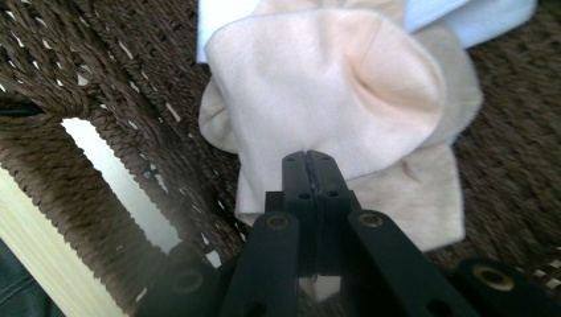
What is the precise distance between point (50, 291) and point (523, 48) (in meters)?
0.382

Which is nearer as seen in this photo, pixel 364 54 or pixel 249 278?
pixel 249 278

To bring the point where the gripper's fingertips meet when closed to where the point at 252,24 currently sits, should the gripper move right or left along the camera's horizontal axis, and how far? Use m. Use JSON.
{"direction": "left", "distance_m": 0.021}

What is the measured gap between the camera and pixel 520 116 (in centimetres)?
17.4

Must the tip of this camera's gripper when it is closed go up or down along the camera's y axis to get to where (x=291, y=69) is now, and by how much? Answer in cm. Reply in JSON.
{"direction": "up", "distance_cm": 4.4}

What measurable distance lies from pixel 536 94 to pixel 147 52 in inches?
9.67

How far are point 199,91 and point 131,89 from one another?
0.041 metres

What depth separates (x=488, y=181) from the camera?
0.182 meters

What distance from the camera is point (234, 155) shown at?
196mm

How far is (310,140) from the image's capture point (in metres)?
0.128

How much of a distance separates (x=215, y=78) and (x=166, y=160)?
5.4 cm

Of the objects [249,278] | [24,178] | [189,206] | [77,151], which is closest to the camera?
[249,278]

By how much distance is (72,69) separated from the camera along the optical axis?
0.139 meters

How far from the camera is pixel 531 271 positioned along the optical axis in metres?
0.177

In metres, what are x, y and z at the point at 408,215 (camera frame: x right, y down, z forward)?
(0.071, 0.032, 0.159)

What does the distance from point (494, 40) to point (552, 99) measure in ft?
0.163

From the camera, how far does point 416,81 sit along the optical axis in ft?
0.376

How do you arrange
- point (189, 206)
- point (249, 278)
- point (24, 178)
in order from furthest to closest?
point (189, 206) → point (24, 178) → point (249, 278)

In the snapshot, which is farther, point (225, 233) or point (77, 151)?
point (225, 233)

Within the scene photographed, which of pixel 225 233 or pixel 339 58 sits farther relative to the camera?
pixel 225 233

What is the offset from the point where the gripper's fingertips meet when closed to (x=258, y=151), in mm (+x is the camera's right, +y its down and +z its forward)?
(-19, -10, 21)

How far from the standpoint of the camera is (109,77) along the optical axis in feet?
0.511

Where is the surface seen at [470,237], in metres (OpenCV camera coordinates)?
(0.125, 0.052, 0.187)

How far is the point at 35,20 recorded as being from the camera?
0.456 ft

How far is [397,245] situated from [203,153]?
6.21 inches

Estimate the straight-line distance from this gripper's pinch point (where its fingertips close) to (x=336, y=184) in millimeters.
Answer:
26

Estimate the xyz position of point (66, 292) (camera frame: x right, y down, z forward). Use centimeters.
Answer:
(-17.5, 11.1, 23.4)
